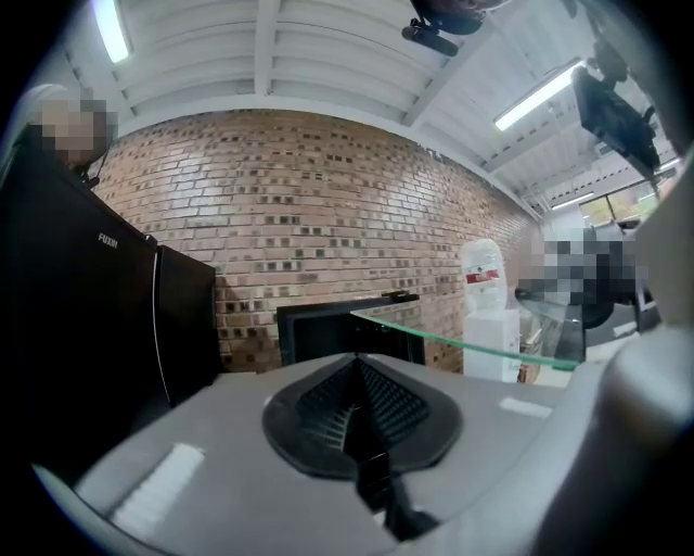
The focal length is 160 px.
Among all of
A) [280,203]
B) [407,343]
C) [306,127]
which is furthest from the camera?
[306,127]

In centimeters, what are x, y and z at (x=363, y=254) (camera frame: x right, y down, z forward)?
(7.9, -11.6, 87.0)

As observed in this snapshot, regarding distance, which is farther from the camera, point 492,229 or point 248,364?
point 492,229

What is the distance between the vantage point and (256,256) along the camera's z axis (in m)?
0.686

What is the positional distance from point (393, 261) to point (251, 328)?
80.8 centimetres

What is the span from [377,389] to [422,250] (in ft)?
3.514

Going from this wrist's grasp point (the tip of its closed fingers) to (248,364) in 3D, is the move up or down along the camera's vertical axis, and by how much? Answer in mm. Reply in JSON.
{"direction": "down", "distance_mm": 337}

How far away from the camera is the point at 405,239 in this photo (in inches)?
38.67

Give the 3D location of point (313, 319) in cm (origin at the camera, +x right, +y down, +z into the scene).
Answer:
(-8.6, 10.7, 38.7)

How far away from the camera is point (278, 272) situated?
27.99 inches

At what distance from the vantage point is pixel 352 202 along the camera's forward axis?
35.20 inches

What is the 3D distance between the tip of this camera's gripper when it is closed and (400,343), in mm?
416

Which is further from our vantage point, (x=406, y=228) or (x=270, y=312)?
(x=406, y=228)

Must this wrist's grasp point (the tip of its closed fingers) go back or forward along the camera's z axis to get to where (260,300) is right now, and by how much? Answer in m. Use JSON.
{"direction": "forward", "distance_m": 0.559}

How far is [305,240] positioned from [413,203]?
0.809m

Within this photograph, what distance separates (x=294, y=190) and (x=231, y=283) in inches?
22.13

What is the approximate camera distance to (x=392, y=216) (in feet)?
3.198

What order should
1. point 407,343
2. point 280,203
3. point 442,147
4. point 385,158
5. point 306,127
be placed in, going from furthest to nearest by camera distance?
point 442,147, point 385,158, point 306,127, point 280,203, point 407,343

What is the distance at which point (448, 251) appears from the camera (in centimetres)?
111.6

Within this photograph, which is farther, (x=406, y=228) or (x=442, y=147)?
(x=442, y=147)

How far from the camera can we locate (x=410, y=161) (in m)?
1.144

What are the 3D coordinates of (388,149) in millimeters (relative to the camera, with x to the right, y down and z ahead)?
(312, -1000, 1081)

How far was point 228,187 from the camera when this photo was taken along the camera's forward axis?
667mm

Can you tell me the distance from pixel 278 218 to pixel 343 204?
1.184 feet

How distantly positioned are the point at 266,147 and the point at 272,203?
41.3 cm

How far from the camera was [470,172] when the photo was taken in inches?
60.94

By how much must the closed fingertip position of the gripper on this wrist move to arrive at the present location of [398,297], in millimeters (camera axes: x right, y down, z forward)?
(137, 8, 358)
